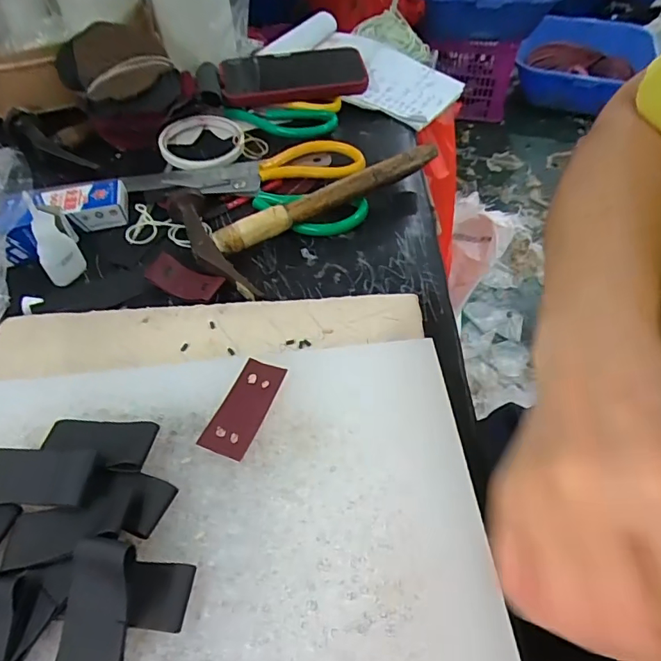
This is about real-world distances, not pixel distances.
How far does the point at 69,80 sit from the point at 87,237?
0.199 meters

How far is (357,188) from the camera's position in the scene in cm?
44.0

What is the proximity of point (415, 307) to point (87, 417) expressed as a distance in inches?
8.71

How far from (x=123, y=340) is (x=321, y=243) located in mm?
180

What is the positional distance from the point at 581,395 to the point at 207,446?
0.595 ft

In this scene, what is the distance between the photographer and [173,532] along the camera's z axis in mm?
239

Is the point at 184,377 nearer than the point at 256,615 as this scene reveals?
No

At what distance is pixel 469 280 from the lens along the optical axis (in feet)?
3.336

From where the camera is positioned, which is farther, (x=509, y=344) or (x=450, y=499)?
(x=509, y=344)

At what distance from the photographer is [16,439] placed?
0.270m

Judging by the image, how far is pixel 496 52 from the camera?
6.658 ft

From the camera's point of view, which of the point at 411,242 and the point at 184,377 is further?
the point at 411,242

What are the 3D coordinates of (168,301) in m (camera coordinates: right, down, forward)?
(-0.130, -0.023, 0.393)

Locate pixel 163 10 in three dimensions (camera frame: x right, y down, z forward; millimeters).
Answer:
(-195, -374, 574)

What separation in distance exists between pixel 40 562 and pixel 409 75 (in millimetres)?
630

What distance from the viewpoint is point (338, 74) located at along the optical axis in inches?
24.45

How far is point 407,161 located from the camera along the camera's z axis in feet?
1.474

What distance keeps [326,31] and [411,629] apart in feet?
2.344

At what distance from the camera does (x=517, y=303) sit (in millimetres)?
1349

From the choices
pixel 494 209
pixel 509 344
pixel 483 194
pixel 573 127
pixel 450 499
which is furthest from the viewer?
pixel 573 127

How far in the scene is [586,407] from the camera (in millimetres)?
186

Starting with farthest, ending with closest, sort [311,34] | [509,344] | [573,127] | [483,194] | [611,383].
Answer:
[573,127] > [483,194] > [509,344] > [311,34] > [611,383]

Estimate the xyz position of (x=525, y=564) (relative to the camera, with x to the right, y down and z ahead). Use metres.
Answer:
(0.070, 0.084, 0.177)
